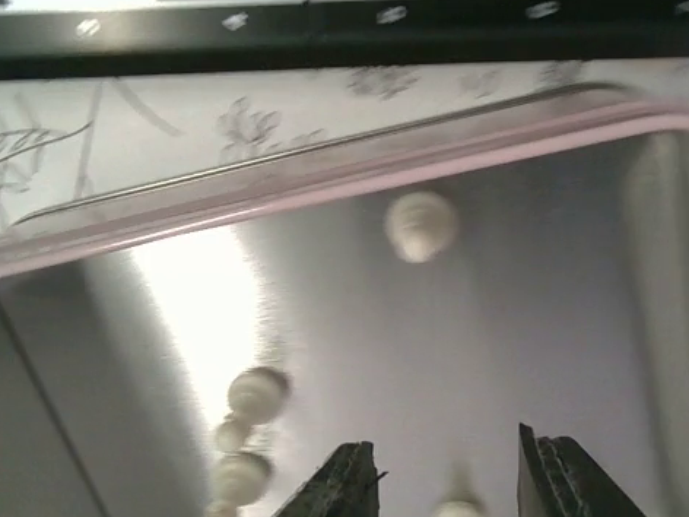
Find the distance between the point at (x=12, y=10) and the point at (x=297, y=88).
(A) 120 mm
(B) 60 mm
B

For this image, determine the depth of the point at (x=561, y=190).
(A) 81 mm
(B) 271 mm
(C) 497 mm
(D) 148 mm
D

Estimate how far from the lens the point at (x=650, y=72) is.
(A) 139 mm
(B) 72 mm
A

